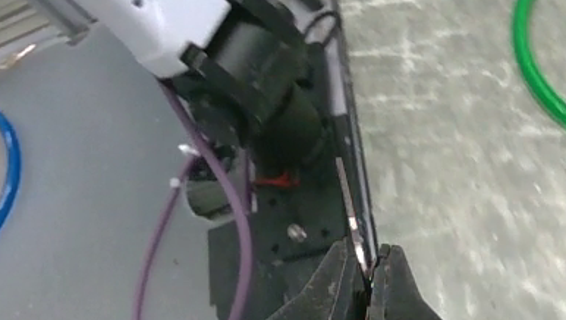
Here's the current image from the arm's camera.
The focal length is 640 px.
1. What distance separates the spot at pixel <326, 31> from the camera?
56.5 cm
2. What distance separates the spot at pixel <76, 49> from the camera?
74.6 cm
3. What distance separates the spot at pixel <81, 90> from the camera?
70.3 cm
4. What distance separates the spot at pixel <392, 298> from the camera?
10.4 cm
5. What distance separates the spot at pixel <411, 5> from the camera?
55.0 cm
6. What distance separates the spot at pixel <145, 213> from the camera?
56.6 cm
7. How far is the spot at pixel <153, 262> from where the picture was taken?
53.5 cm
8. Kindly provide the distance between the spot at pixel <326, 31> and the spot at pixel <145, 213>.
22.0 cm
